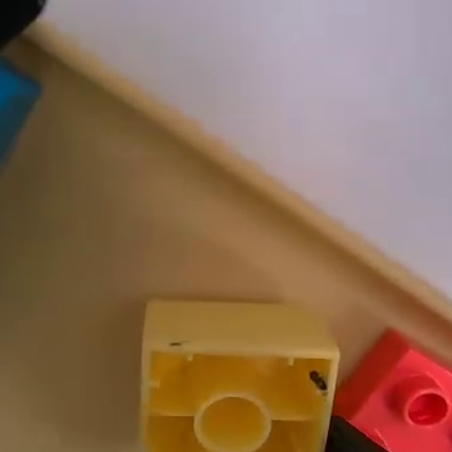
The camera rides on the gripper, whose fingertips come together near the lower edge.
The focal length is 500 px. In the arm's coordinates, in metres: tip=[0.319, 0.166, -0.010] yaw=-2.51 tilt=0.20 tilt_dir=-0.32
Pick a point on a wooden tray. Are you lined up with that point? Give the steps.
Wooden tray: pixel (72, 260)
Going straight down, the gripper lands at: (154, 446)
Gap right in the picture: about -0.019 m
Gap up in the picture: about 0.032 m
Picture right, in the arm's axes = (cos(yaw), sin(yaw)) = (cos(-2.51), sin(-2.51)) = (-0.807, -0.590)
Picture up, in the arm's axes = (-sin(yaw), cos(yaw)) = (0.590, -0.807)
Move = gap right * picture right + gap up * picture up = -0.019 * (-0.807, -0.590) + 0.032 * (0.590, -0.807) = (0.034, -0.015) m
New position = tip + move = (0.319, 0.166) + (0.034, -0.015) = (0.353, 0.151) m
Distance to move = sqrt(0.034^2 + (-0.015)^2) = 0.037 m
Lined up (within 0.02 m)? 0.037 >= 0.02, so no
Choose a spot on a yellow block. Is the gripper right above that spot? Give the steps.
Yellow block: pixel (229, 433)
Going straight down, the gripper lands at: (154, 446)
Gap right in the picture: about 0.014 m
Gap up in the picture: about 0.009 m
Picture right, in the arm's axes = (cos(yaw), sin(yaw)) = (cos(-2.51), sin(-2.51)) = (-0.807, -0.590)
Picture up, in the arm's axes = (-sin(yaw), cos(yaw)) = (0.590, -0.807)
Move = gap right * picture right + gap up * picture up = 0.014 * (-0.807, -0.590) + 0.009 * (0.590, -0.807) = (-0.006, -0.016) m
New position = tip + move = (0.319, 0.166) + (-0.006, -0.016) = (0.313, 0.150) m
Distance to move = sqrt((-0.006)^2 + (-0.016)^2) = 0.017 m
Lined up (within 0.02 m)? 0.017 < 0.02, so yes
